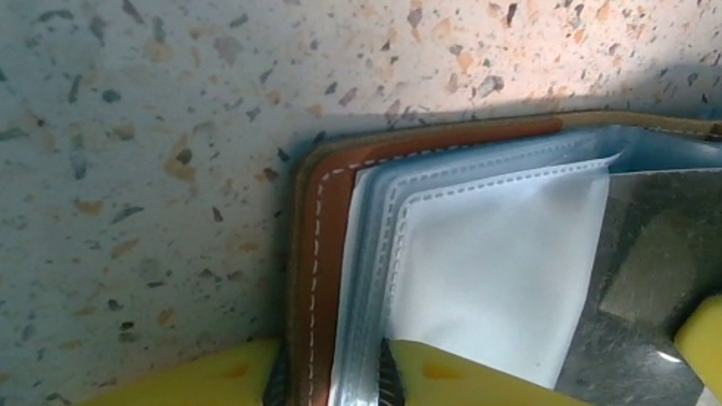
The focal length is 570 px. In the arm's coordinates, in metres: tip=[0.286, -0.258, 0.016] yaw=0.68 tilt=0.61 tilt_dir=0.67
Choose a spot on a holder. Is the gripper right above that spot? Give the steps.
Holder: pixel (371, 231)
Where the gripper would land: (334, 368)
Offset right in the image: about 0.004 m
Offset up in the image: about 0.026 m
Image right, in the arm's axes = (cos(yaw), sin(yaw)) = (cos(0.68), sin(0.68)) = (0.778, 0.629)
Image up, in the arm's axes = (-sin(yaw), cos(yaw)) = (-0.629, 0.778)
Move = offset right * image right + offset up * image up = 0.004 * (0.778, 0.629) + 0.026 * (-0.629, 0.778) = (-0.013, 0.023) m
Goal = tip + move = (0.286, -0.258) + (-0.013, 0.023) = (0.273, -0.235) m
Length of the move = sqrt((-0.013)^2 + 0.023^2) = 0.026 m
Lined up (within 0.02 m)? 0.026 >= 0.02, so no
